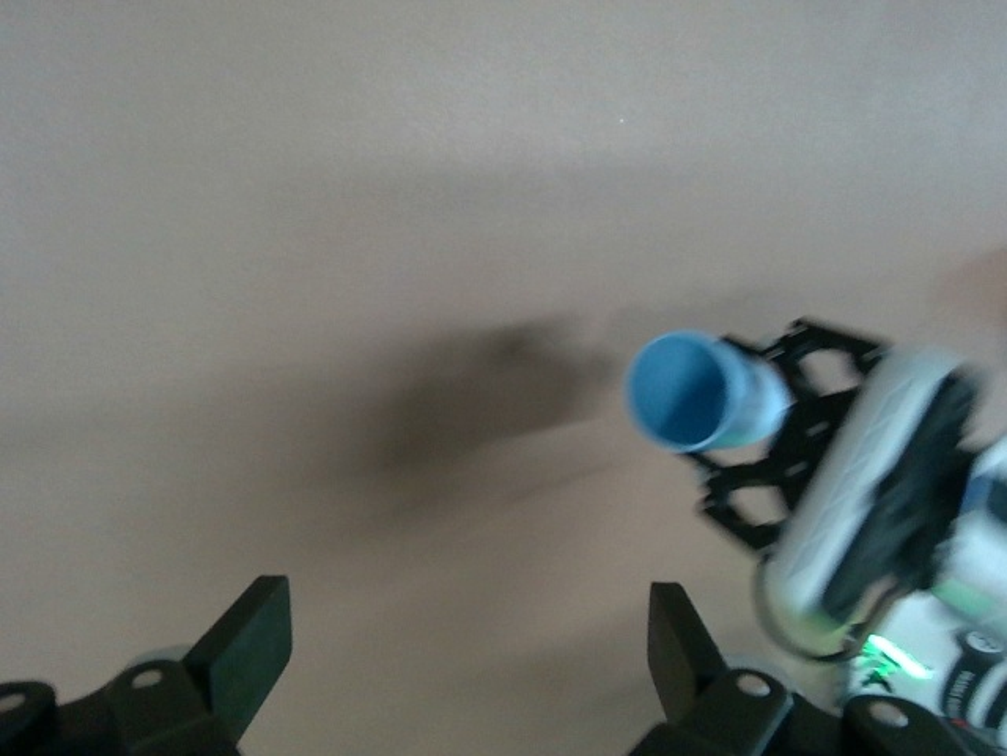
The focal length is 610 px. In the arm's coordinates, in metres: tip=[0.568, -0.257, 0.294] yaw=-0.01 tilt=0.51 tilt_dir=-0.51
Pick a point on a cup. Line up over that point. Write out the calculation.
Cup: at (700, 394)
Going straight down, the gripper lands at: (302, 355)
Gap right in the picture ≈ 0.196 m
Gap up in the picture ≈ -0.009 m
Picture right, in the arm's axes = (cos(yaw), sin(yaw)) = (cos(-0.01), sin(-0.01)) = (1.000, -0.010)
Picture up, in the arm's axes = (-sin(yaw), cos(yaw)) = (0.010, 1.000)
Move = gap right × picture right + gap up × picture up = 0.196 × (1.000, -0.010) + (-0.009) × (0.010, 1.000) = (0.196, -0.011) m
Target = tip + move = (0.568, -0.257) + (0.196, -0.011) = (0.764, -0.268) m
Length of the move = √(0.196² + (-0.011)²) = 0.196 m
Lined up already (within 0.02 m)? 0.196 ≥ 0.02, so no
